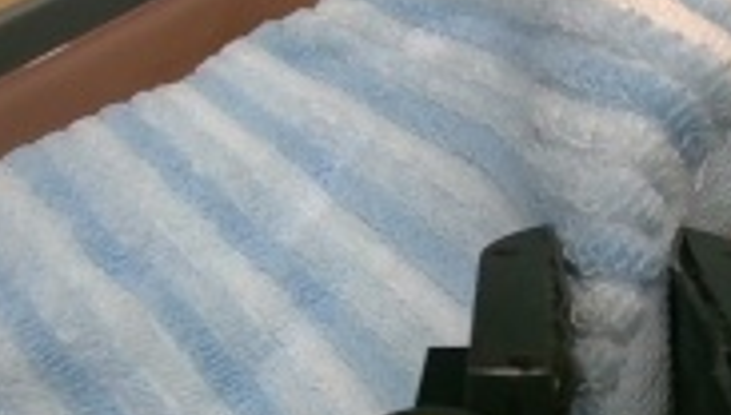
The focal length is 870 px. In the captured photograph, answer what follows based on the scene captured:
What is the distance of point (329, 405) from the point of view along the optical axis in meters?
0.126

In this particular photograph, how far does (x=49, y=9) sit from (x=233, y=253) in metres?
0.086

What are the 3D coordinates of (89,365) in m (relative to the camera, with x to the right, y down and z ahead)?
(-0.041, 0.024, 0.141)

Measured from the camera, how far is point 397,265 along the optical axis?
13.8 centimetres

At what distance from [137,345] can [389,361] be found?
4.2 centimetres

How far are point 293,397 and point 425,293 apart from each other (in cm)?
2.4

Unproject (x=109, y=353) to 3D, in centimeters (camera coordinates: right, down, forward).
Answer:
(-3.8, 2.3, 14.2)

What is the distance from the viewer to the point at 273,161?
165 mm

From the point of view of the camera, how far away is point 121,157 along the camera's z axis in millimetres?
173

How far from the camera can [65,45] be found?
21.1 centimetres

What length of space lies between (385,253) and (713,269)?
6.2 centimetres

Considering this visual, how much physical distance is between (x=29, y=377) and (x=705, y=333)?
10.1 centimetres

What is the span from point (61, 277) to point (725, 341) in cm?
10.9

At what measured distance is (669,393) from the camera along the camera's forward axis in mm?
92

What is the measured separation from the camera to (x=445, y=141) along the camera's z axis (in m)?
0.148

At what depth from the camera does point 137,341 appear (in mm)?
143

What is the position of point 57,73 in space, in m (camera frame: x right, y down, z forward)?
(-0.067, -0.030, 0.213)

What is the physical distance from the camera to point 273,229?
15.3 cm
